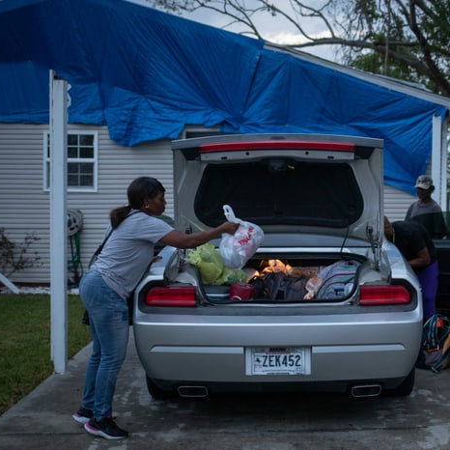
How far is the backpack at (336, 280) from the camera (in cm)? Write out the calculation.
Edges: (317, 276), (356, 276)
True size ≈ 28.1 cm
Apparent size = 356 - 317 = 39 px
Focal length ≈ 720 px
Depth = focal length * true size / apparent size = 720 * 28.1 / 39 = 518.8 cm
